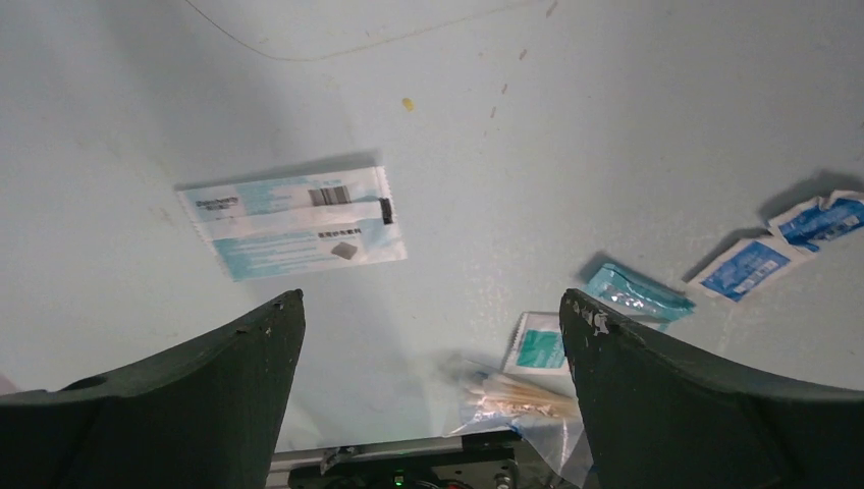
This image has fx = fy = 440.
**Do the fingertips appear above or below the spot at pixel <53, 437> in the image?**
In the image, the fingertips are above the spot at pixel <53, 437>.

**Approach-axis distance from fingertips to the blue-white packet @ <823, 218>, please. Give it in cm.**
The gripper's remaining advance to be level with the blue-white packet @ <823, 218> is 7.7 centimeters.

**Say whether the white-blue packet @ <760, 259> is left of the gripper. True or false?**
False

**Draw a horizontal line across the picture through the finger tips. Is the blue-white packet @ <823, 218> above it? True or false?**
True.

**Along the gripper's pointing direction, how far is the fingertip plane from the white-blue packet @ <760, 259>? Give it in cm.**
Along the gripper's pointing direction, the white-blue packet @ <760, 259> lies ahead of the fingertips by 7.3 centimeters.

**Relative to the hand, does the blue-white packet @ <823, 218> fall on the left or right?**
With the gripper as reference, the blue-white packet @ <823, 218> sits to the right.

